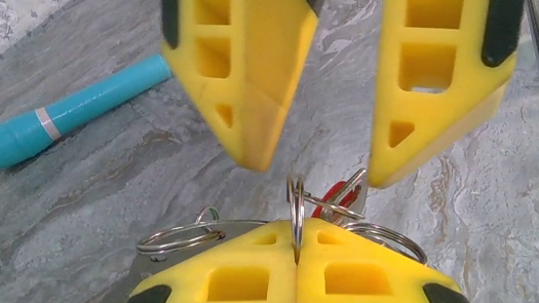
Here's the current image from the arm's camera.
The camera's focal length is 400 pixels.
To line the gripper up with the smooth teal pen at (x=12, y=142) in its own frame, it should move 27.4 cm left and 14.0 cm down.
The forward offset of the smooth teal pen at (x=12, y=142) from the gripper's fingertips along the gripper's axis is 25.8 cm.
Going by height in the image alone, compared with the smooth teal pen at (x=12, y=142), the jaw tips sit lower.
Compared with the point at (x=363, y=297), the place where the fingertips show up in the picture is higher.
